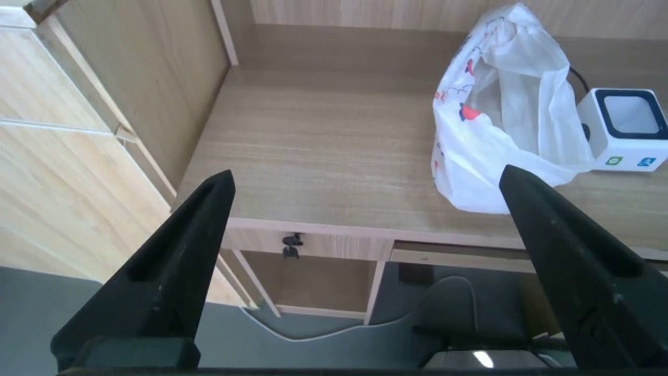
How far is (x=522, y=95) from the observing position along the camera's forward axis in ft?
1.727

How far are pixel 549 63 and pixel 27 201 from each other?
86.2cm

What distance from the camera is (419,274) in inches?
44.14

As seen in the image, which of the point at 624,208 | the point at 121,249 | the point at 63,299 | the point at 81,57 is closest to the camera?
the point at 81,57

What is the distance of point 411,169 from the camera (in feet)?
1.629

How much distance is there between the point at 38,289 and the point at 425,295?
1252mm

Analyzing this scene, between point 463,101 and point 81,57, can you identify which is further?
point 463,101

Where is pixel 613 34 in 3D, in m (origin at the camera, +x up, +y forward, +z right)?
(0.310, 0.666, 0.543)

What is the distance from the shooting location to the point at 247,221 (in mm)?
458

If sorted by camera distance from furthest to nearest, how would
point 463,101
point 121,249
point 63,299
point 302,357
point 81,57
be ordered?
point 63,299, point 302,357, point 121,249, point 463,101, point 81,57

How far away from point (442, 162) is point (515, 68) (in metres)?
0.249

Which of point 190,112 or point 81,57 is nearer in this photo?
point 81,57

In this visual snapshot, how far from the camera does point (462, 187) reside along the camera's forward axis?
40.6 centimetres

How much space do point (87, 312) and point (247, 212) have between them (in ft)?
1.279

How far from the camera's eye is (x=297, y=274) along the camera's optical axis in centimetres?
100.5

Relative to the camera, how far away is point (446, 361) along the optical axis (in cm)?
98.0

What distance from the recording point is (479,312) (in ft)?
3.444

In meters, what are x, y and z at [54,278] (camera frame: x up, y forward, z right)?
(-0.274, 1.164, -0.923)

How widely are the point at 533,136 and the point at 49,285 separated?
1.433m

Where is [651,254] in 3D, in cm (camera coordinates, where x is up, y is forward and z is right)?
(-7.3, 43.4, 40.1)

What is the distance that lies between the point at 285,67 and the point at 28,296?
46.03 inches

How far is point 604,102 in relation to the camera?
0.484 meters
